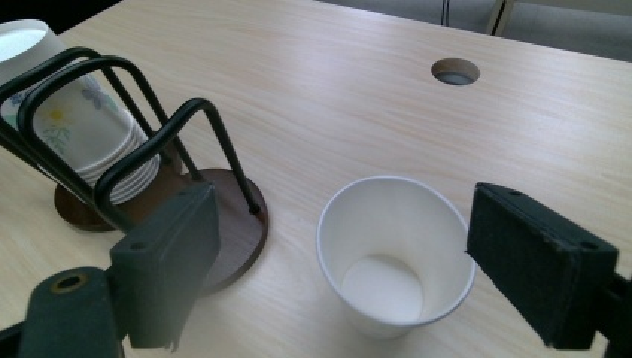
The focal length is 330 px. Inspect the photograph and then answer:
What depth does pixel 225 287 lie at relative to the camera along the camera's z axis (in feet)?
0.724

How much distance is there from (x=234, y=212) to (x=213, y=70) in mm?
216

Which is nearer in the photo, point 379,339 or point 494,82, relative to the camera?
point 379,339

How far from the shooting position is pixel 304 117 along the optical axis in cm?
32.0

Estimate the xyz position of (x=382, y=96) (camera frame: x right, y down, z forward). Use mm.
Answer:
(68, -83, 327)

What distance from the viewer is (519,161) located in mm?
262

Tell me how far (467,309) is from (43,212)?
0.342 m

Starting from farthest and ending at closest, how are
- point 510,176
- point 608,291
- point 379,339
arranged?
point 510,176 > point 379,339 > point 608,291

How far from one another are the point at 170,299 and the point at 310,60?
0.351 meters

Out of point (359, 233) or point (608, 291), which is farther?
point (359, 233)

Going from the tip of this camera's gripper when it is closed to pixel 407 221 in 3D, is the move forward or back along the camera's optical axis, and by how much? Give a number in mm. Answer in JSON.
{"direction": "forward", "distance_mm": 76}

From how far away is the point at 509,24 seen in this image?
1411 millimetres

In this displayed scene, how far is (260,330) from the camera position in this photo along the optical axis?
0.203 metres

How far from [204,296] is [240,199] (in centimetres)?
7.4

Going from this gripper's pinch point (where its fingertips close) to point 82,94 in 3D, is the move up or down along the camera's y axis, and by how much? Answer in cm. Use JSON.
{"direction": "up", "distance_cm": 6.1}

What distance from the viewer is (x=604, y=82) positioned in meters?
0.307

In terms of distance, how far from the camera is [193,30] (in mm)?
450

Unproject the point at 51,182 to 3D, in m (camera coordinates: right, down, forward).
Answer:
(-0.246, 0.004, 0.300)

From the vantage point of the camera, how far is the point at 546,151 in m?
0.266

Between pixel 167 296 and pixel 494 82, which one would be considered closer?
pixel 167 296

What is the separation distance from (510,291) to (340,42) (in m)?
0.370

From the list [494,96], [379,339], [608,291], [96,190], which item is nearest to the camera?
[608,291]

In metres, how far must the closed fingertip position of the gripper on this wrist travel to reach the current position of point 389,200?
0.075

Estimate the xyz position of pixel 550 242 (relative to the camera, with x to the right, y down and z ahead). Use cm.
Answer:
(4.8, 1.3, 6.6)

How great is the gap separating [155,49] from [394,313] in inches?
16.93

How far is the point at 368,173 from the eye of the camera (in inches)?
10.63

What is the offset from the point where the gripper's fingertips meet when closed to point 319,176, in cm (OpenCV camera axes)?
(-0.5, -0.8, 16.1)
